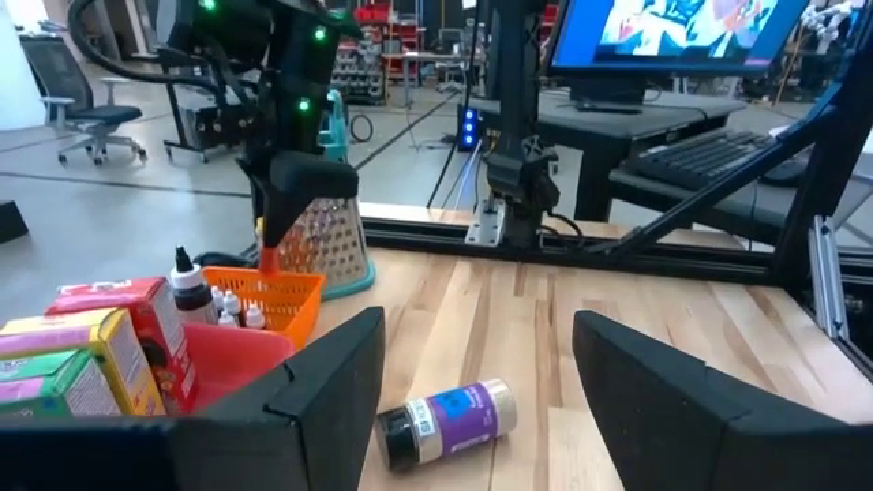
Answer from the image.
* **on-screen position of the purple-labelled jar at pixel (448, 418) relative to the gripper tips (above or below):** below
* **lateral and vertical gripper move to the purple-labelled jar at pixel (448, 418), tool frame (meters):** left by 0.005, down by 0.185
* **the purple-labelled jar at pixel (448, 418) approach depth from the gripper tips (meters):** 0.181
